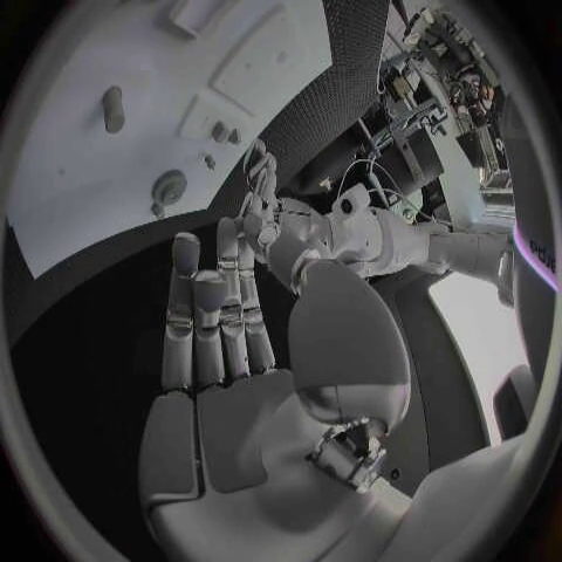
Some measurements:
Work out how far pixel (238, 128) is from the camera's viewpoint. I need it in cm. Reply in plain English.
From where the picture was taken, pixel (238, 128) is about 21.1 centimeters away.

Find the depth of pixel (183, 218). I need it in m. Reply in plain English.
Measured from the camera, pixel (183, 218) is 0.339 meters away.

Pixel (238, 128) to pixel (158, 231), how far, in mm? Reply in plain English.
Pixel (158, 231) lies at a distance from pixel (238, 128) of about 247 millimeters.

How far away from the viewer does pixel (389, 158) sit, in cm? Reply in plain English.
The camera sees pixel (389, 158) at a depth of 80.8 centimeters.

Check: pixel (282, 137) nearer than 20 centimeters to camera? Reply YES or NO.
NO.

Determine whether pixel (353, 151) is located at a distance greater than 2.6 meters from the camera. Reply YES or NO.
NO.

